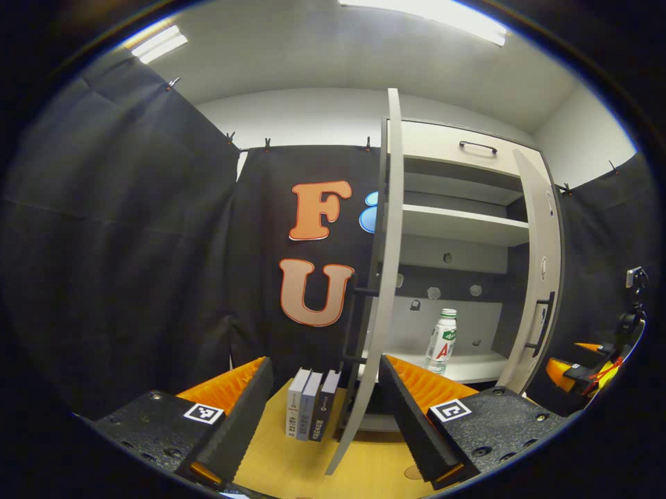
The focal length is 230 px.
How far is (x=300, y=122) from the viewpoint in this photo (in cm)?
143.5

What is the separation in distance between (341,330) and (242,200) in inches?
31.91

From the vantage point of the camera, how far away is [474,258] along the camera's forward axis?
675mm

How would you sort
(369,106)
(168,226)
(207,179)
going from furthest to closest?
1. (369,106)
2. (207,179)
3. (168,226)

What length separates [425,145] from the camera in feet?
1.66

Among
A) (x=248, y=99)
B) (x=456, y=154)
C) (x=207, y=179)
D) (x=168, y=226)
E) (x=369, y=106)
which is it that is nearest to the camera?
(x=456, y=154)

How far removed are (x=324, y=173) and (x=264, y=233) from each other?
42.7 cm

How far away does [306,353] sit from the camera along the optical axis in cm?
86.6

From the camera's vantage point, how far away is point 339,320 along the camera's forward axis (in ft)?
2.79

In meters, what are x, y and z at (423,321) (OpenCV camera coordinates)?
(0.313, 0.278, 0.682)

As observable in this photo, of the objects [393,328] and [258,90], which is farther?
[258,90]

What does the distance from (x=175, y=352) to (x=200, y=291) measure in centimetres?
30.4

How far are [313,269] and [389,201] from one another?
70.0 centimetres

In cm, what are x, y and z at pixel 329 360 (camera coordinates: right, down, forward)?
(-1.0, 53.6, 84.1)

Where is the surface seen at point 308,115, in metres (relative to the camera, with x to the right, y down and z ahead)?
(-0.183, -1.195, 1.435)

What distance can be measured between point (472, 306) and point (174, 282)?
1.06 metres

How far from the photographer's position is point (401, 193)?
233 millimetres

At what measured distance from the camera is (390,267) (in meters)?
0.22

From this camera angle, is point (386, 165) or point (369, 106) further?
point (369, 106)

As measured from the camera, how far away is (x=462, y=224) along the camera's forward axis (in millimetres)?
518

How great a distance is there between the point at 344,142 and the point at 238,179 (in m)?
0.59

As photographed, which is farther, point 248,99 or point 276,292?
point 248,99

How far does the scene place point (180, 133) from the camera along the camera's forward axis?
1.917ft
